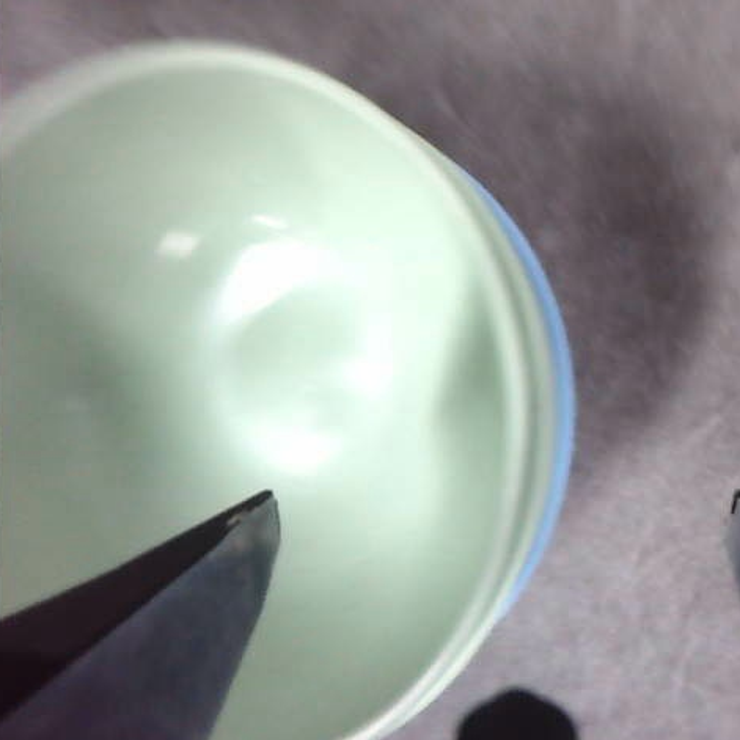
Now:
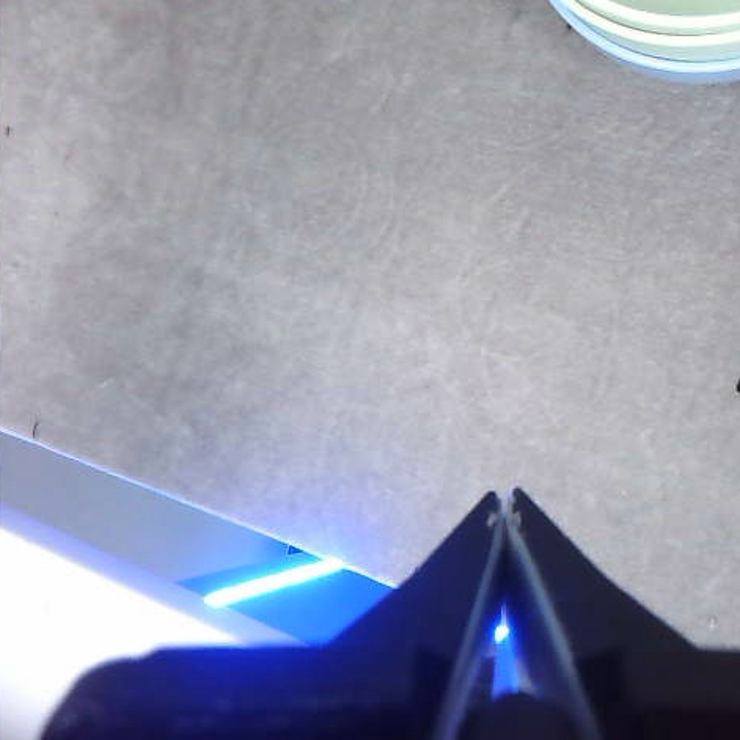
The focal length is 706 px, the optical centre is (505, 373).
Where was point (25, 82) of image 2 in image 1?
out of view
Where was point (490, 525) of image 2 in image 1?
on the gripper
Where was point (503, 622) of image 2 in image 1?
moved
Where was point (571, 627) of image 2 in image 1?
on the gripper
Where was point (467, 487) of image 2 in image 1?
out of view
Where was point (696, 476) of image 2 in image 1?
out of view
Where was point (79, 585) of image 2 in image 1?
out of view
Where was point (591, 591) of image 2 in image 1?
on the gripper
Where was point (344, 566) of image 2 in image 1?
out of view
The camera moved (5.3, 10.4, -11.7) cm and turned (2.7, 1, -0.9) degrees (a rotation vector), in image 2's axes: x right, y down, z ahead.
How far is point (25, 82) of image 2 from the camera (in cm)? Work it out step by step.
In image 1: out of view, so can't triangulate
Depth by eye ≈ 37.3 cm
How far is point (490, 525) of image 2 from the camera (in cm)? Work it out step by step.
In image 1: it moves with the camera, so can't triangulate
Depth by eye ≈ 11.3 cm
